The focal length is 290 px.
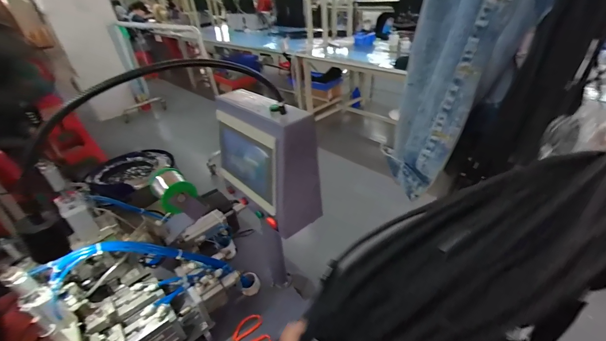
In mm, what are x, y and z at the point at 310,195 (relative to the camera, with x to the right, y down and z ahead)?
(14, 45, 541)

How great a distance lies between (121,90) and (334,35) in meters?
1.890

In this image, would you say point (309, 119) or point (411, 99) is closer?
point (309, 119)

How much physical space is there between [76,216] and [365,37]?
230.3cm

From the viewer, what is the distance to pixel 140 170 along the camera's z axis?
3.320 ft

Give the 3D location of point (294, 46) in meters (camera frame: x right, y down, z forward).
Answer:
(-0.077, -1.109, 2.625)

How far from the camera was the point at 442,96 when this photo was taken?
1.563ft

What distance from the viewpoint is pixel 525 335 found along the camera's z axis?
19.59 inches

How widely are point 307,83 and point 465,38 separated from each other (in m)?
2.120

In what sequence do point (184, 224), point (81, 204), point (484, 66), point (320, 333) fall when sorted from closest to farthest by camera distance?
point (320, 333), point (484, 66), point (81, 204), point (184, 224)

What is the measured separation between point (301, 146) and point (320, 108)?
2.186 meters

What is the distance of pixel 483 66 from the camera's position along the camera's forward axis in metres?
0.452

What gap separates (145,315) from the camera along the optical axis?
52.5 cm

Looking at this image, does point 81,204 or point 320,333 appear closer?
point 320,333

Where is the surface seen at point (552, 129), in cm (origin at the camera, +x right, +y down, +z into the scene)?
(17.8, -3.0, 20.9)

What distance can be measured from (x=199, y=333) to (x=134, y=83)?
2.519m

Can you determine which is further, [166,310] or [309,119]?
[166,310]

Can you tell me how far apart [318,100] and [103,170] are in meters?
2.067

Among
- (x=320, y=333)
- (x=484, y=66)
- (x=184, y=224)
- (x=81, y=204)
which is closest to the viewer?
(x=320, y=333)

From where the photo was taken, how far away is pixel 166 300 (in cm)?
55.0

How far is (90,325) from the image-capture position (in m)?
0.521

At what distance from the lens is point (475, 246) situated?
19.0 centimetres

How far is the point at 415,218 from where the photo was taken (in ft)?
0.658
